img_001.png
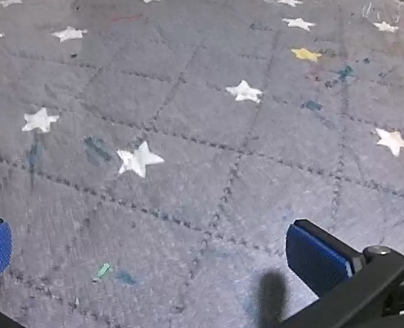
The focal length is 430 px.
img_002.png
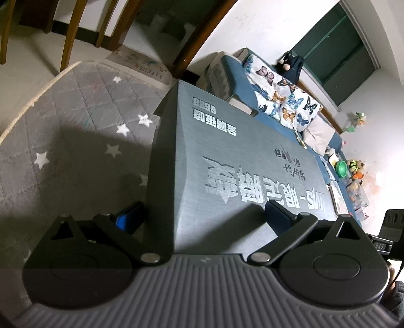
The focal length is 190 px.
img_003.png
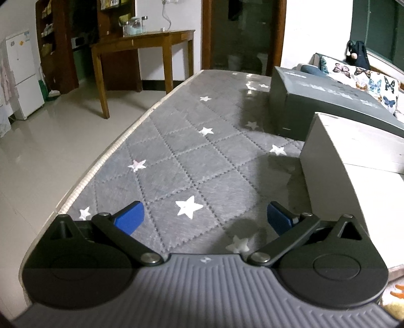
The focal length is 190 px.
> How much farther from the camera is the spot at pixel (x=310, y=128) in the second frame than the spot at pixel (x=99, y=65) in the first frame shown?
181.9 centimeters.
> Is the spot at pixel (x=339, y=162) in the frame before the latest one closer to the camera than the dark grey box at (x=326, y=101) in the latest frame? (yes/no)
No.
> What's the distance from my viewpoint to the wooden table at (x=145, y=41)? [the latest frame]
115.5 centimeters.
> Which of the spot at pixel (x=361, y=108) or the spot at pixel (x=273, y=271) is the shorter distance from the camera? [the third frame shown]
The spot at pixel (x=273, y=271).
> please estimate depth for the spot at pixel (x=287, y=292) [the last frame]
4.0 centimeters.
